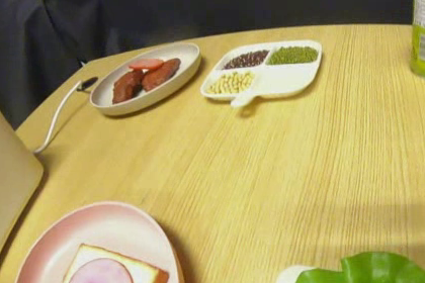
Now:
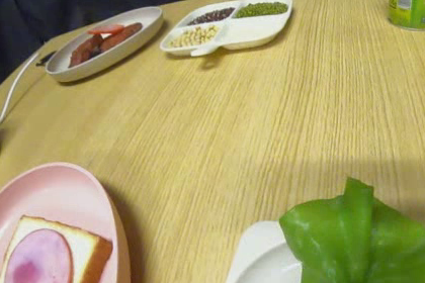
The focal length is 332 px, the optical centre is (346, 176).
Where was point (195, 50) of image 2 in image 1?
[234, 99]
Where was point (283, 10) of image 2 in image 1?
[314, 57]
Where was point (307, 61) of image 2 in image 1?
[335, 113]
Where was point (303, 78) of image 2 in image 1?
[331, 131]
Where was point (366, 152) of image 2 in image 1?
[384, 204]
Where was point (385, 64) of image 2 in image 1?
[405, 118]
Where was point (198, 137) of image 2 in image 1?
[241, 185]
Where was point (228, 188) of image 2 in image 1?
[267, 232]
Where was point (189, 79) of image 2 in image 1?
[229, 126]
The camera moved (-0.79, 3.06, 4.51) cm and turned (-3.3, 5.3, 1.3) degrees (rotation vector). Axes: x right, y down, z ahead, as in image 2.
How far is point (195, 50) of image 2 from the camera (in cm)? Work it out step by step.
Match in image 1: (234, 99)
Lens distortion: too large to triangulate
Estimated depth ≈ 31.0 cm
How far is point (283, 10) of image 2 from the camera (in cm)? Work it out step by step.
Match in image 1: (314, 57)
Lens distortion: too large to triangulate
Estimated depth ≈ 36.3 cm
